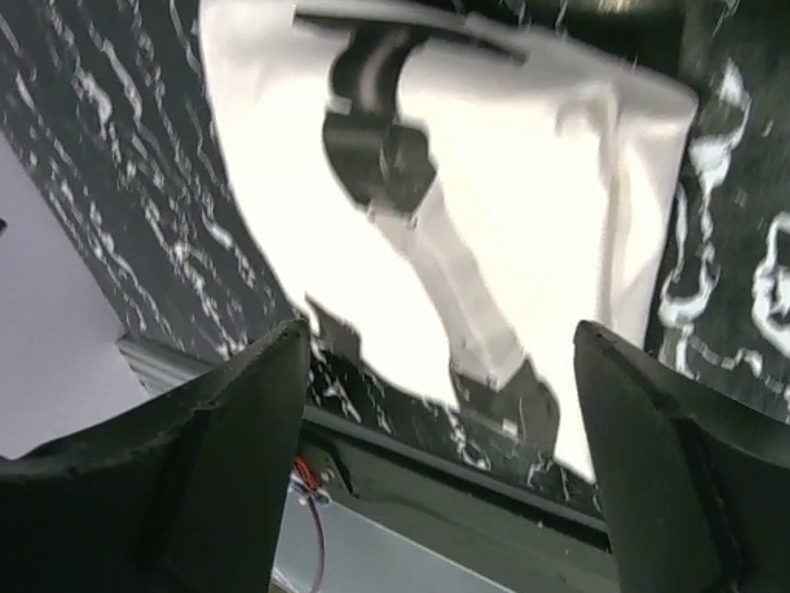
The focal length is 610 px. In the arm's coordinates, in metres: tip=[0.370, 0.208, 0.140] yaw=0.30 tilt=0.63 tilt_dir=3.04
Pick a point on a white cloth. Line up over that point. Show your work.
White cloth: pixel (556, 149)
Spot straight below the gripper: (591, 172)
Error right in the picture: about -0.012 m
Error up in the picture: about 0.007 m
Picture right, in the arm's axes = (cos(yaw), sin(yaw)) = (cos(0.30), sin(0.30)) = (0.955, 0.296)
Picture up, in the arm's axes = (-sin(yaw), cos(yaw)) = (-0.296, 0.955)
Move = error right * picture right + error up * picture up = -0.012 * (0.955, 0.296) + 0.007 * (-0.296, 0.955) = (-0.014, 0.003) m
Target = tip + move = (0.370, 0.208) + (-0.014, 0.003) = (0.356, 0.211) m
Length of the move = sqrt((-0.014)^2 + 0.003^2) = 0.014 m
Lined up already (within 0.02 m)? 0.014 < 0.02, so yes
